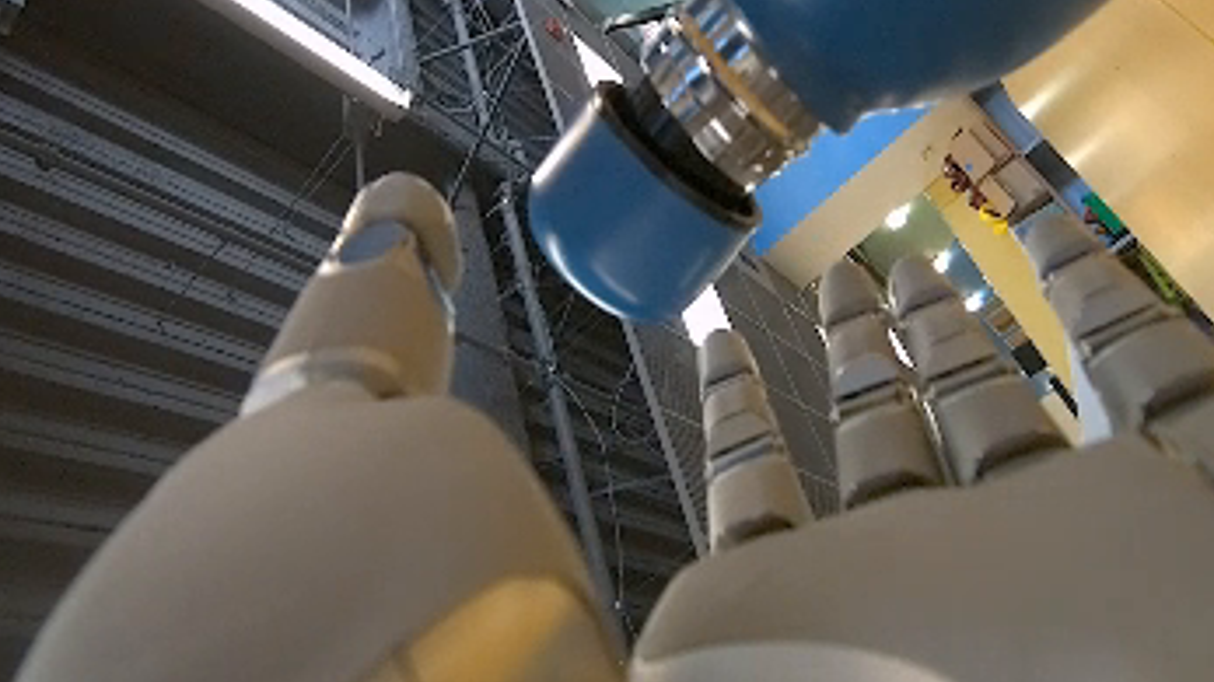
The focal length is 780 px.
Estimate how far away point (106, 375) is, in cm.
273.5
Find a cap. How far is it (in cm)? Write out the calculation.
Position in the image: (620, 215)
Opposite edges: (565, 137), (704, 285)
Span in pixels = √((704 − 565)² + (285 − 137)²) = 203 px
True span ≈ 3.8 cm
Depth = focal length × true span / span in pixels = 780 × 3.8 / 203 = 14.6 cm
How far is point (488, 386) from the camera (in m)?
4.275
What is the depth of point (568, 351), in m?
4.592
